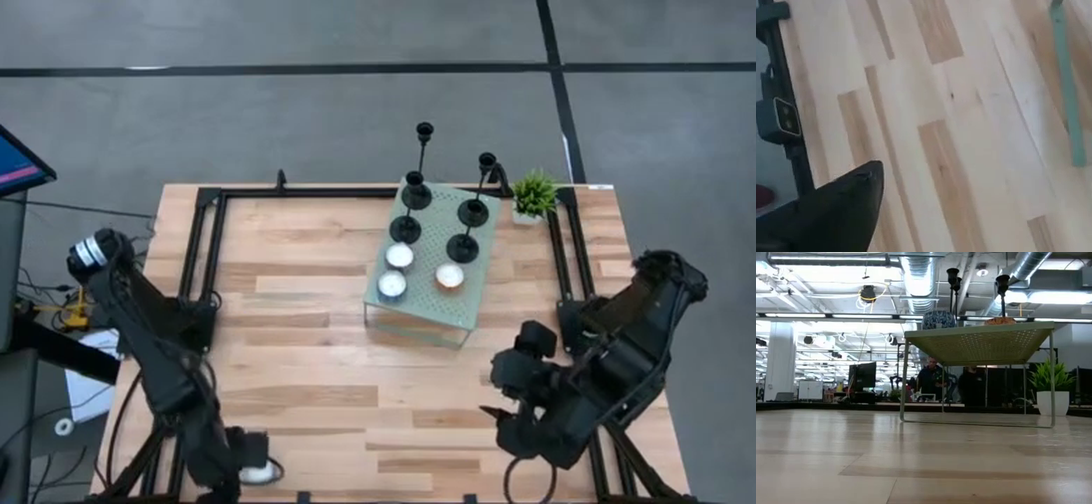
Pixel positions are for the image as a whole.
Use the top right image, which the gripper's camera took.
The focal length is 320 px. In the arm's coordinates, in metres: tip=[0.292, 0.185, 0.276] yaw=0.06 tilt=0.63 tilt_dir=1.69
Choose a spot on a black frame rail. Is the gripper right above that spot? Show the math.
Black frame rail: at (775, 90)
Going straight down, the gripper lands at: (981, 199)
Offset right in the picture ≈ -0.255 m
Offset up in the picture ≈ 0.132 m
Picture right, in the arm's axes = (cos(yaw), sin(yaw)) = (cos(0.06), sin(0.06)) = (0.998, 0.060)
Picture up, in the arm's axes = (-sin(yaw), cos(yaw)) = (-0.060, 0.998)
Move = offset right * picture right + offset up * picture up = -0.255 * (0.998, 0.060) + 0.132 * (-0.060, 0.998) = (-0.262, 0.116) m
Goal = tip + move = (0.292, 0.185) + (-0.262, 0.116) = (0.030, 0.301) m
Distance to move = sqrt((-0.262)^2 + 0.116^2) = 0.287 m
Lined up (within 0.02 m)? 0.287 >= 0.02, so no
